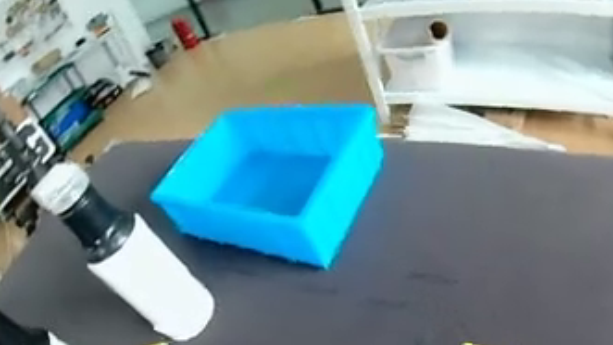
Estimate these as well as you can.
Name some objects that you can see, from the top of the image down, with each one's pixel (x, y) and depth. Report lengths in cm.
red fire extinguisher: [182, 28]; 382.7 cm
white storage basket: [415, 62]; 147.7 cm
blue plastic bin: [289, 182]; 47.1 cm
white bottle: [123, 251]; 27.5 cm

